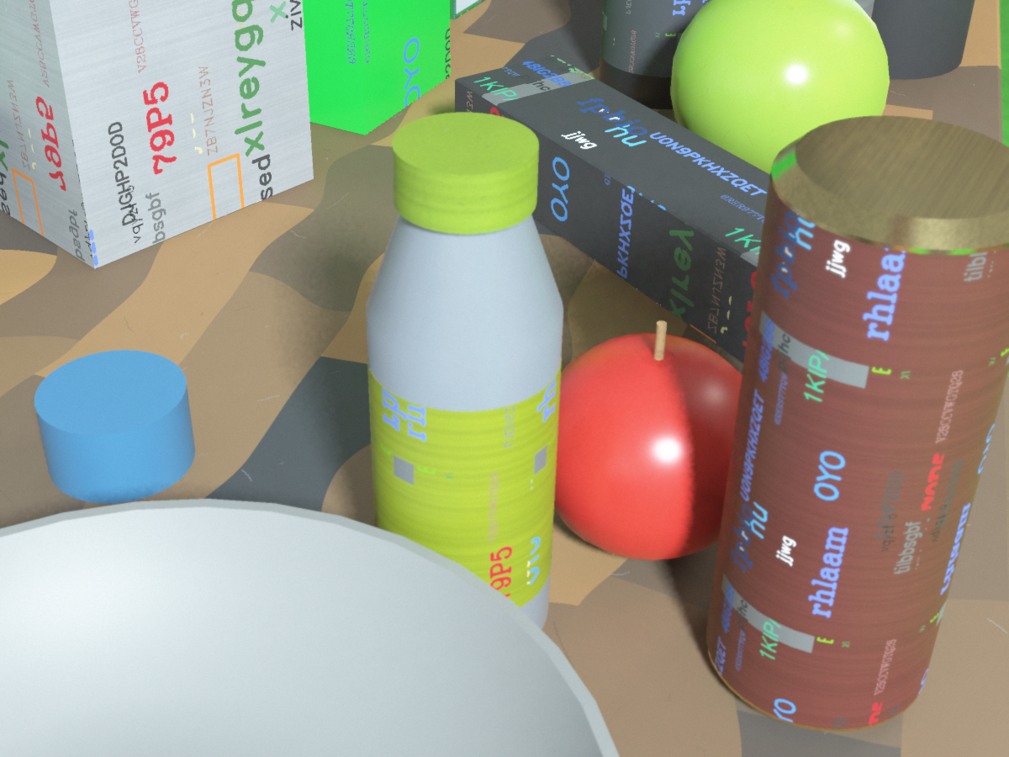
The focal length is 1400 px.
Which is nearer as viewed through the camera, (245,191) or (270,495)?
(270,495)

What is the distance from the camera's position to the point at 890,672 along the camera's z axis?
0.312 meters

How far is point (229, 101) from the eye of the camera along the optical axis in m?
0.506

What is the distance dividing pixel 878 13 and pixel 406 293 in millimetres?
421

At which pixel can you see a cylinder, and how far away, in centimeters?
(115,426), 37.8 centimeters

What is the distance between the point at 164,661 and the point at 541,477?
9.6 cm

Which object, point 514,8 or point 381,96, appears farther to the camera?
point 514,8

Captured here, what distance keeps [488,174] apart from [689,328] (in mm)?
207

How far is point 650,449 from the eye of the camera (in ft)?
1.109

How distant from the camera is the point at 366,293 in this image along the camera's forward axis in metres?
0.483

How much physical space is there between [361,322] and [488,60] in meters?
0.236

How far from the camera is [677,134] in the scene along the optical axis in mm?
507

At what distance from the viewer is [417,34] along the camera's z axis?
603mm

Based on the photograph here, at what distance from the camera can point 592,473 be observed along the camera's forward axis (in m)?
0.344

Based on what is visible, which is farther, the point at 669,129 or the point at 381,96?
the point at 381,96

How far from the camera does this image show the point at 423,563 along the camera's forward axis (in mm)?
311

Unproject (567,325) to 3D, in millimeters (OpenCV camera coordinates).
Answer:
(21, -18, 468)

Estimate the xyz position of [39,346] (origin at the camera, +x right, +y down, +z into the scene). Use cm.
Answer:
(-15.0, -1.0, 45.2)
